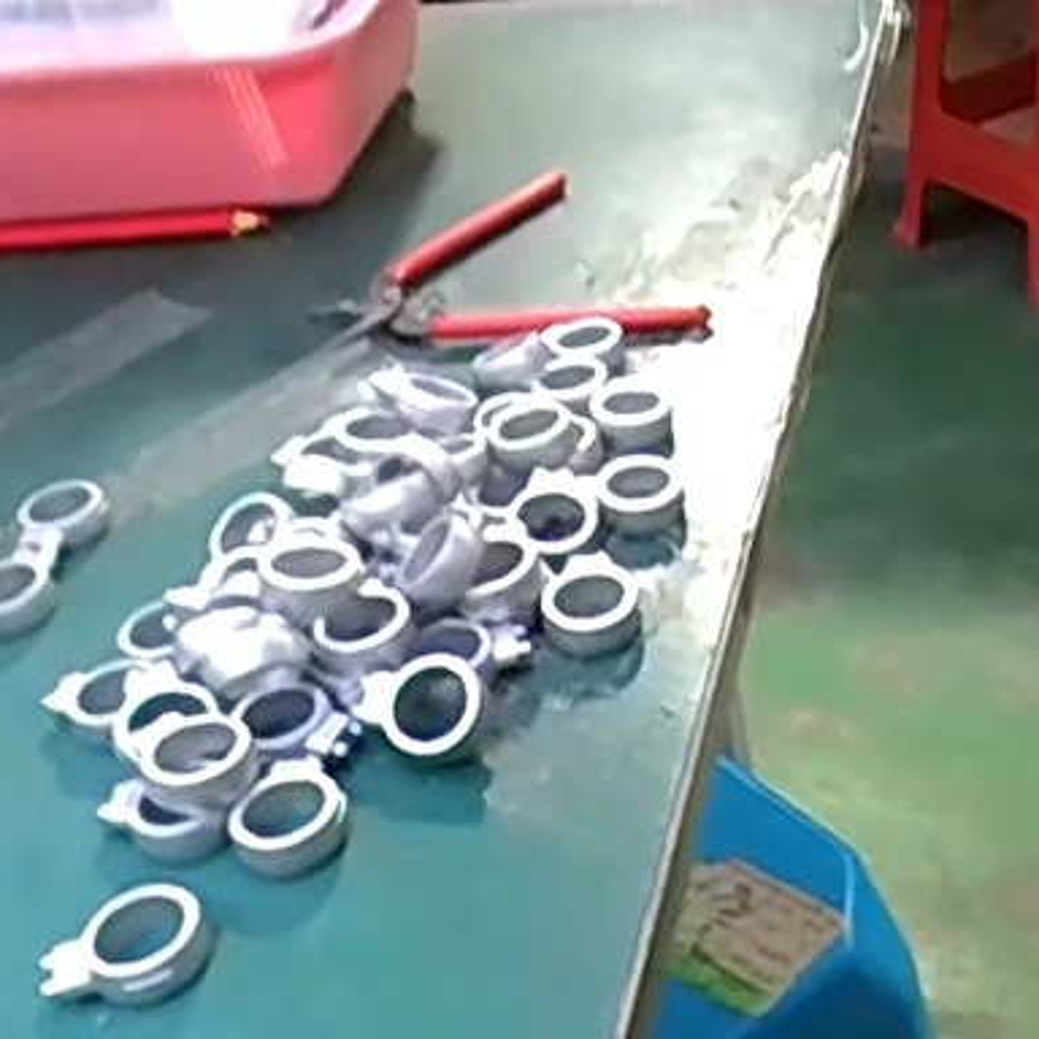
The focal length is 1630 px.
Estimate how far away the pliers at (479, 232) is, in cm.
61.6
